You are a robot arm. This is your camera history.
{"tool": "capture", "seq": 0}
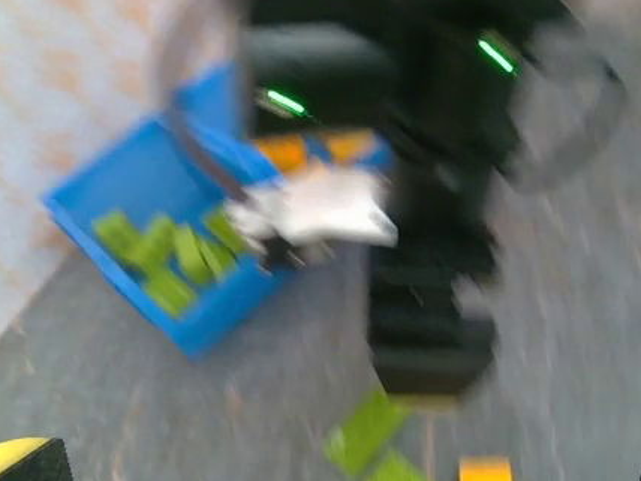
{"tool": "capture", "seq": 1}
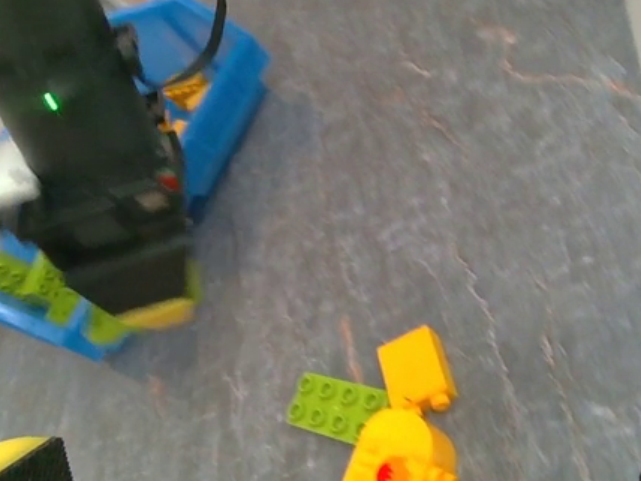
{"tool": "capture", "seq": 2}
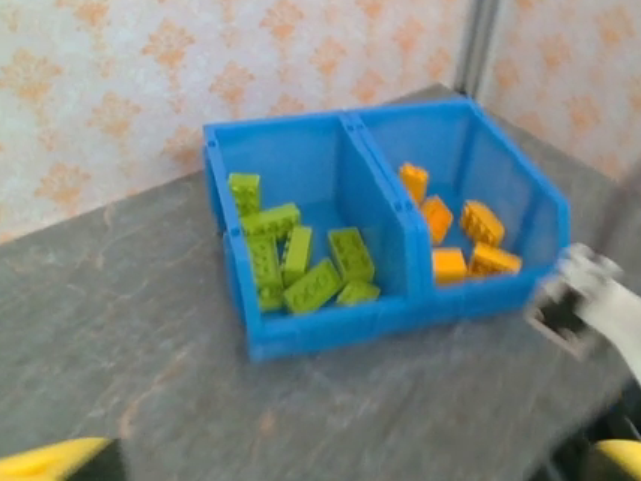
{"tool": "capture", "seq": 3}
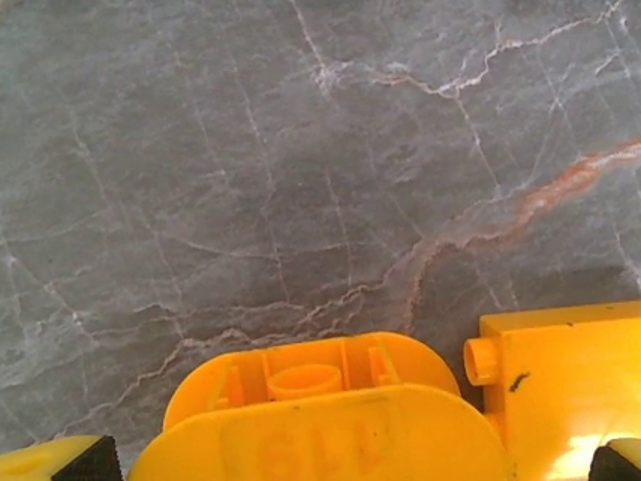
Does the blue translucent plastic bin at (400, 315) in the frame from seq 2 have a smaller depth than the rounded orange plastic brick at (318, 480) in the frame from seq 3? no
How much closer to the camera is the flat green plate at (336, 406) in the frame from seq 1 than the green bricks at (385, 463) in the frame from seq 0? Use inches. 3.1
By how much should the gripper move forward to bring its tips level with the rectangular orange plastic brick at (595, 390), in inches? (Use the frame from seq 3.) 0.8
